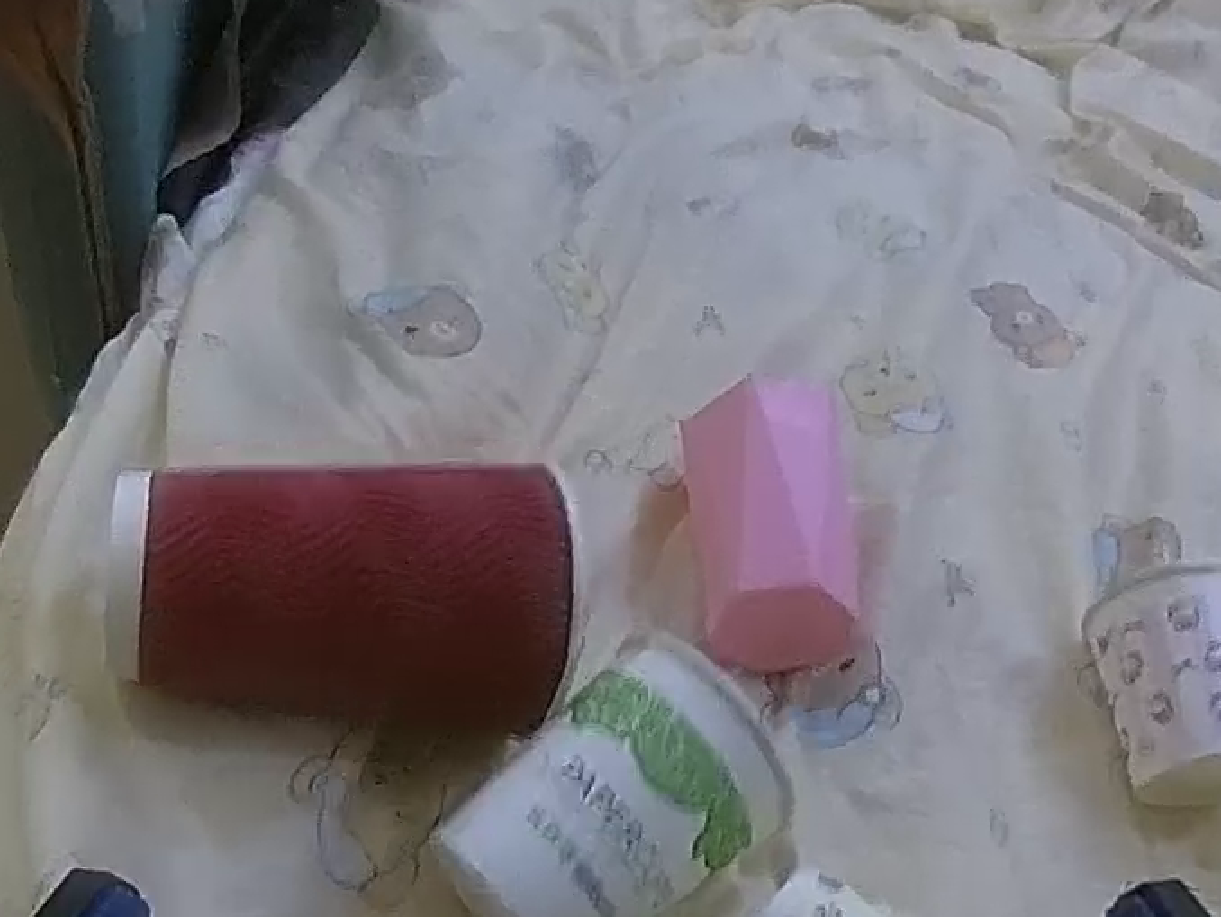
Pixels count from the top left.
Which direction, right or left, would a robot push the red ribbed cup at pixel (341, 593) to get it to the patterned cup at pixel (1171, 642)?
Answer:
right
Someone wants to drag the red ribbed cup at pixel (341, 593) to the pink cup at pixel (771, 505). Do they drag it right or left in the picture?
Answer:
right
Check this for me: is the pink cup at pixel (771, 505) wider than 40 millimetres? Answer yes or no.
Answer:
Yes
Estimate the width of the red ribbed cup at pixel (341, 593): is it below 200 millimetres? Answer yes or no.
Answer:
Yes
